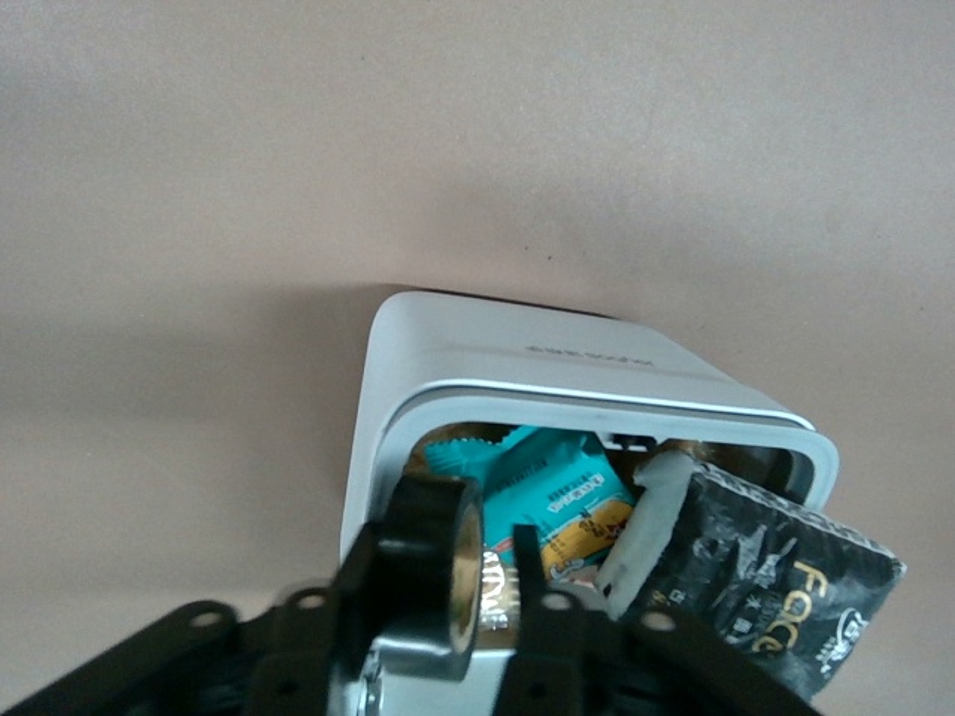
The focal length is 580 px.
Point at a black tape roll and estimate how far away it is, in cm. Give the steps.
Position in the image: (433, 528)
Edges: (422, 676), (435, 478)
Size in the image = √((435 - 422)² + (676 - 478)²) = 198 px
True size ≈ 4.8 cm
Distance from the camera = focal length × true size / size in the image = 580 × 4.8 / 198 = 14.1 cm
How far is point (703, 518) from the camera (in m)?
0.159
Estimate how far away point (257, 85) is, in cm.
21.5
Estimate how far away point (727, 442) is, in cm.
17.2
